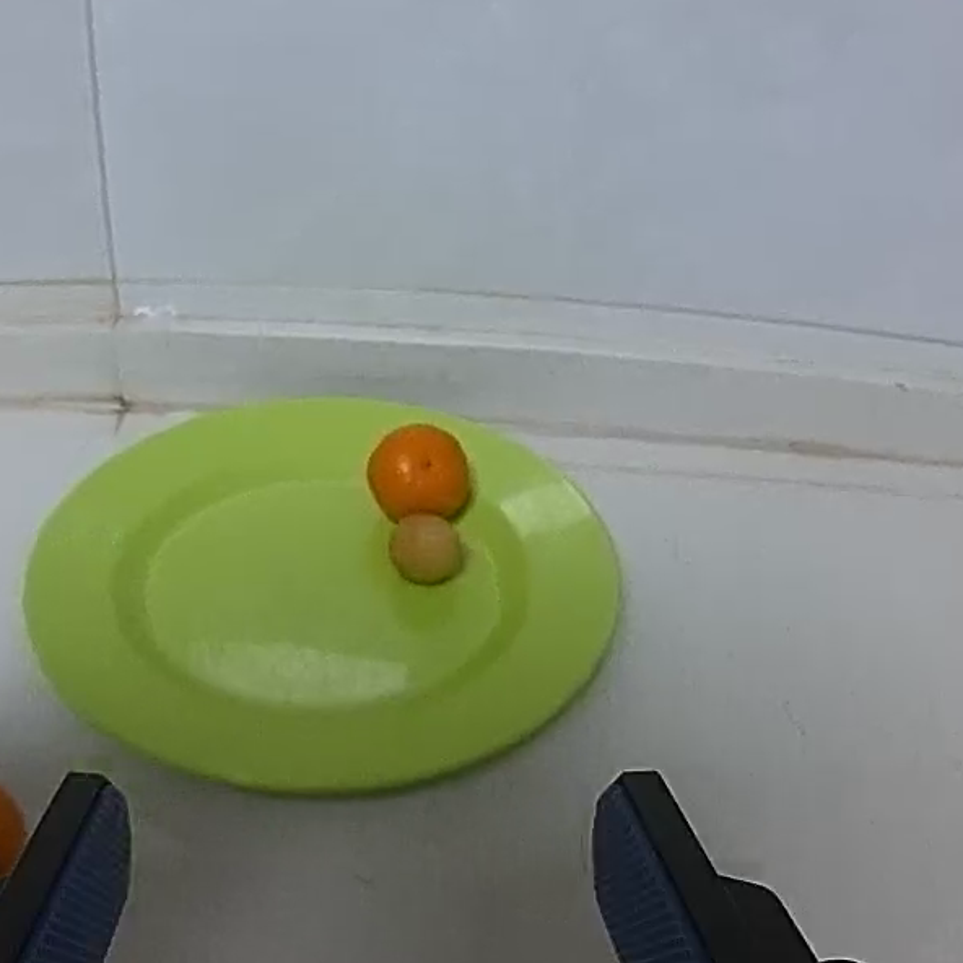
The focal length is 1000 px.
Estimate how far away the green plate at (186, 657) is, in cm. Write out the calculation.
Real size ≈ 21.4 cm
Edges: (21, 596), (622, 596)
Apparent size = 622 - 21 = 601 px
Distance from the camera = focal length · real size / apparent size = 1000 · 21.4 / 601 = 35.6 cm
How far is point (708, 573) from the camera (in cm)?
38.7
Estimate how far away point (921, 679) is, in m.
0.336
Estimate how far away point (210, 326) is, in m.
0.464
